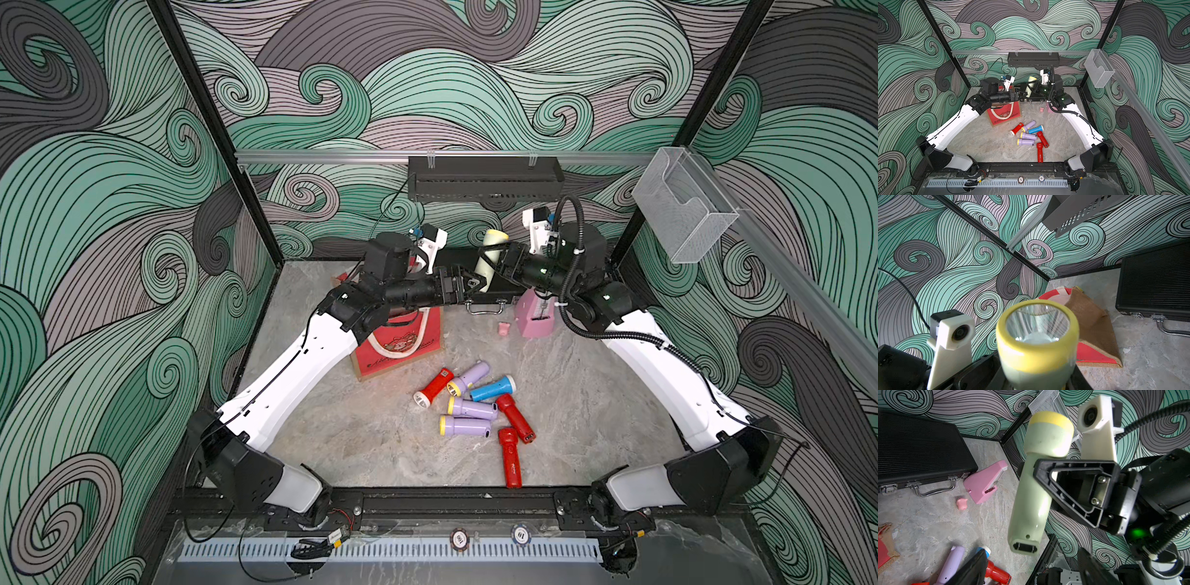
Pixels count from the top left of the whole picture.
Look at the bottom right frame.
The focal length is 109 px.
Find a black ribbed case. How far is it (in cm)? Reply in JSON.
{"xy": [920, 454], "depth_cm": 33.1}
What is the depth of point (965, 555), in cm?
36.6
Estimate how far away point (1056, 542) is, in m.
0.76
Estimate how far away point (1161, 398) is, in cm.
40.7
